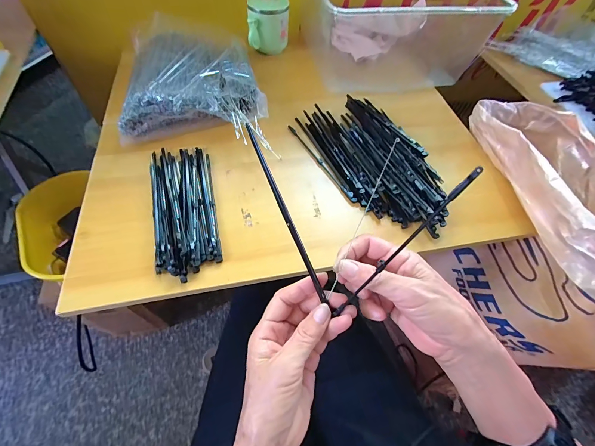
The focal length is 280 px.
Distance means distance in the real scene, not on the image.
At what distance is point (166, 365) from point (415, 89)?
0.861 meters

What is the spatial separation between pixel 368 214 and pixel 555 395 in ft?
2.774

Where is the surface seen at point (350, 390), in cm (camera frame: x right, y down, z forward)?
(7.1, 22.4, 37.2)

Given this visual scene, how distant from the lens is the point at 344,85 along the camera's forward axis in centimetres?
51.9

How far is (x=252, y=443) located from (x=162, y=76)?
0.460m

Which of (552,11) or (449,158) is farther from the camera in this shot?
(552,11)

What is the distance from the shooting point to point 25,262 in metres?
0.459

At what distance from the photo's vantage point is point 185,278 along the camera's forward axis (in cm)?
30.9

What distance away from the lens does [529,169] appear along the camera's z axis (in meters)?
0.374

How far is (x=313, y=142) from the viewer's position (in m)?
0.436

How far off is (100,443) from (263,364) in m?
0.695

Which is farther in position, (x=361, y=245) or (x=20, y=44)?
(x=20, y=44)

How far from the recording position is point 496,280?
1.415 feet

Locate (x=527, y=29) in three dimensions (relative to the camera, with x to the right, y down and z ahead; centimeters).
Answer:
(59.2, -49.8, 71.8)

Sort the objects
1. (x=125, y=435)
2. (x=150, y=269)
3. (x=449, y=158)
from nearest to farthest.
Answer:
(x=150, y=269) < (x=449, y=158) < (x=125, y=435)

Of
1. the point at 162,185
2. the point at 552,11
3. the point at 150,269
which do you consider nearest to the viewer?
the point at 150,269

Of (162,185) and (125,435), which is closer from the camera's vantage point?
(162,185)

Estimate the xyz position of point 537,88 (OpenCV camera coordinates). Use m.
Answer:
(0.553, -0.311, 0.644)

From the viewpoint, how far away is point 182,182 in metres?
0.375

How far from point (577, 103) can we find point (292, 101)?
636 millimetres

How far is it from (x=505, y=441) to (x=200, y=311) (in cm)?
72.6

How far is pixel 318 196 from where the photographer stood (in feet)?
1.262

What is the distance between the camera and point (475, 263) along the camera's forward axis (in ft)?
1.539
